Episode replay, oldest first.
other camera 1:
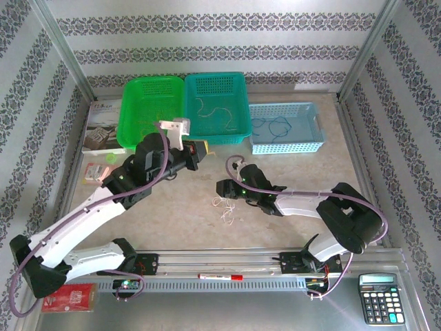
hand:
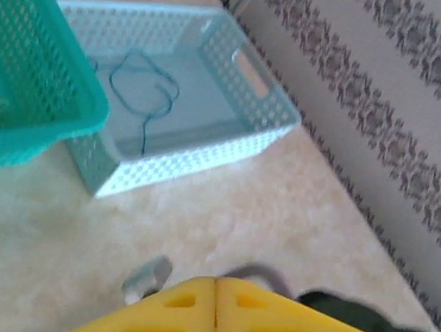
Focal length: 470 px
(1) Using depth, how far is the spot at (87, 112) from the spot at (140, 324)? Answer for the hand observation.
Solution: 355 mm
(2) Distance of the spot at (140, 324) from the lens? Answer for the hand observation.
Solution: 74 mm
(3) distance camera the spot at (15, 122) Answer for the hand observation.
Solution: 464 mm
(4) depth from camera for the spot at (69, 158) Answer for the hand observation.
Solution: 484 mm
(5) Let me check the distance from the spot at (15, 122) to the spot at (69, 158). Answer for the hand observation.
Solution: 64 mm
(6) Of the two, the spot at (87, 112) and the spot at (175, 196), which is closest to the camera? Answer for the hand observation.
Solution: the spot at (87, 112)
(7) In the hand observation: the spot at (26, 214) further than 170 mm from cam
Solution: yes
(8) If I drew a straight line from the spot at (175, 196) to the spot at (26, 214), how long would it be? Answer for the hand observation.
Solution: 166 mm
